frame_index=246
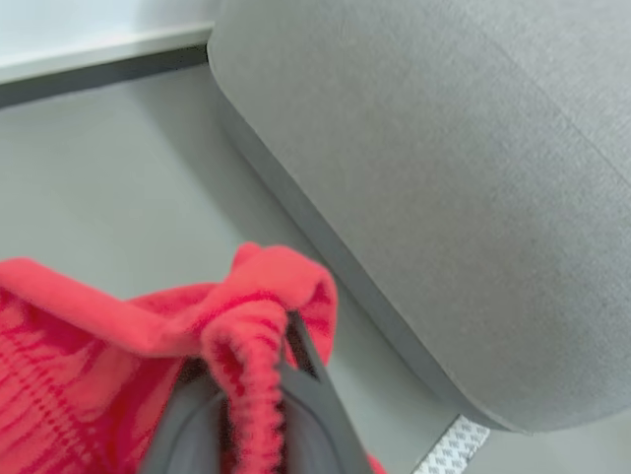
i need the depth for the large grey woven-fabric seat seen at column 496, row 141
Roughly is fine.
398 millimetres

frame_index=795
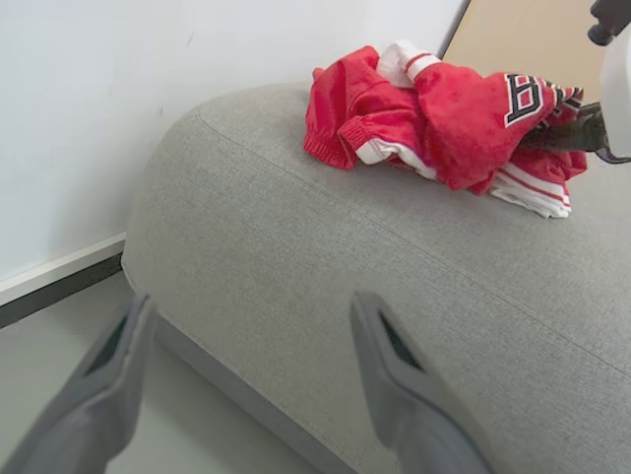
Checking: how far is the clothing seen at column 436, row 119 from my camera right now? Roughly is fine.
408 millimetres

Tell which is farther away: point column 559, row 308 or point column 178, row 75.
point column 178, row 75

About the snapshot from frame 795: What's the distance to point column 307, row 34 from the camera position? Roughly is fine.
858 millimetres

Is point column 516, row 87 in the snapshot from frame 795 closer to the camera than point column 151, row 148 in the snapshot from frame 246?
yes

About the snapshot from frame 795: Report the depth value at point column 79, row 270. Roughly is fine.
620 millimetres

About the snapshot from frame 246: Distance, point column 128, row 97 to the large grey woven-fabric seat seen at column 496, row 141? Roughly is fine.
488 millimetres

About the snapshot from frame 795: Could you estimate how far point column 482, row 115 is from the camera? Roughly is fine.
404 millimetres

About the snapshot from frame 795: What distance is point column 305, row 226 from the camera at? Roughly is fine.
433 millimetres

